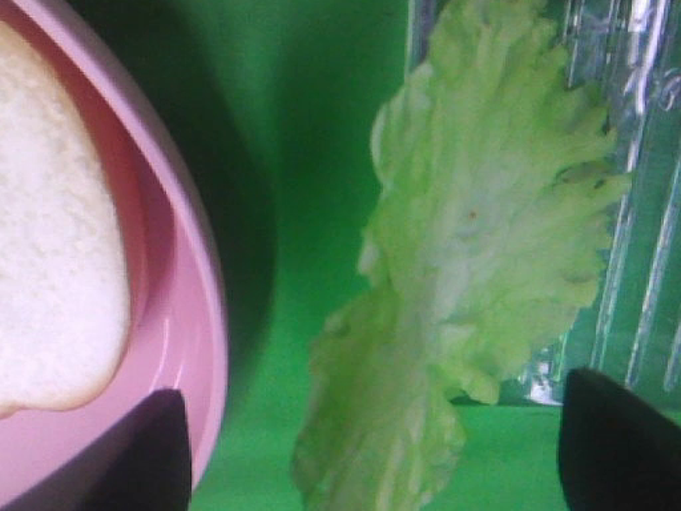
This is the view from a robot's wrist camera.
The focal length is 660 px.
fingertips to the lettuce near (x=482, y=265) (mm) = 55
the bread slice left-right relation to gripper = left
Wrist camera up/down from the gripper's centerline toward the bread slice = up
